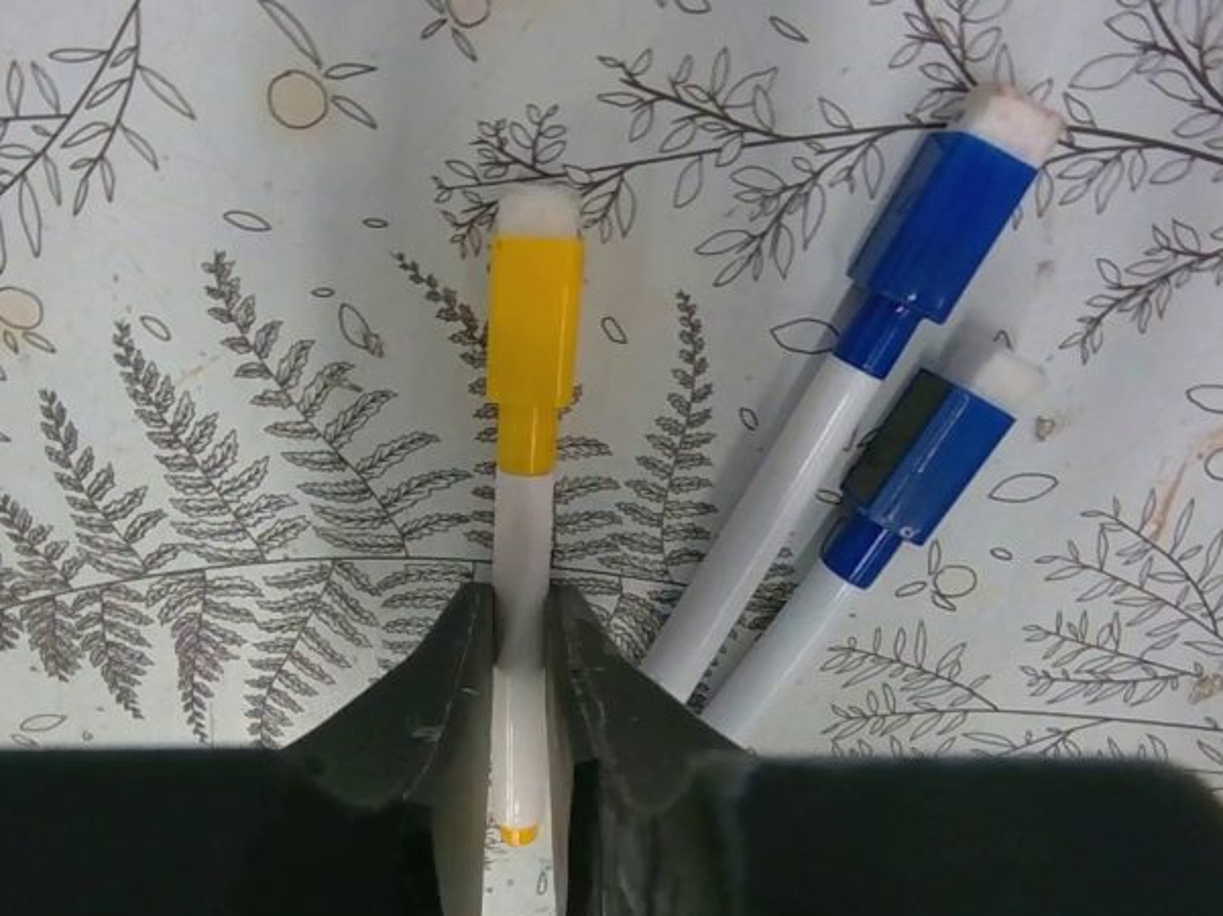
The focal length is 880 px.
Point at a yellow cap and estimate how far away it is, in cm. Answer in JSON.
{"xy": [538, 263], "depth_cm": 11.6}
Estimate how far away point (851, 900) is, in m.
0.031
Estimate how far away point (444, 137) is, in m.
0.127
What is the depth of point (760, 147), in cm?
12.6
